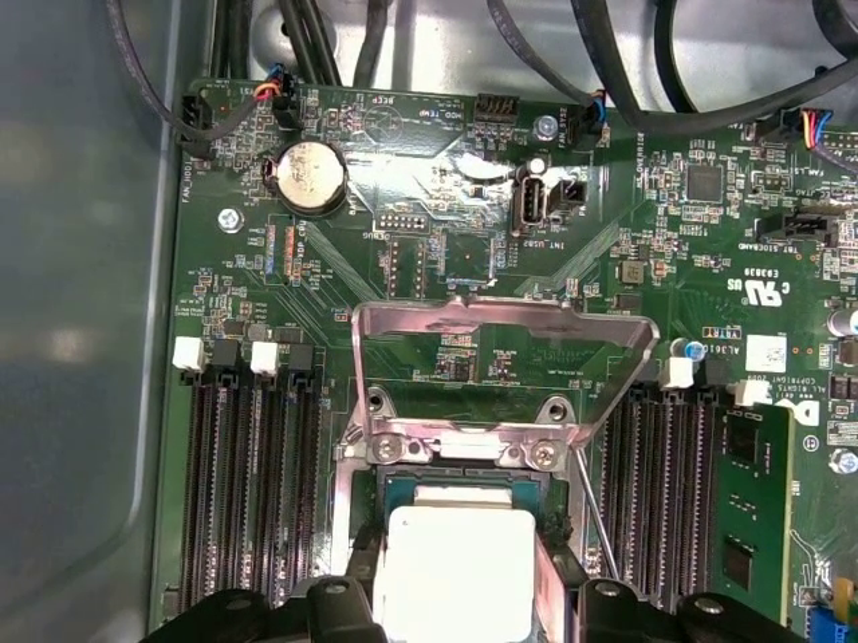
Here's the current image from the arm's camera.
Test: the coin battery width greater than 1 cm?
Yes.
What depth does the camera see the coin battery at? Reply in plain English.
Approximately 15.7 cm.
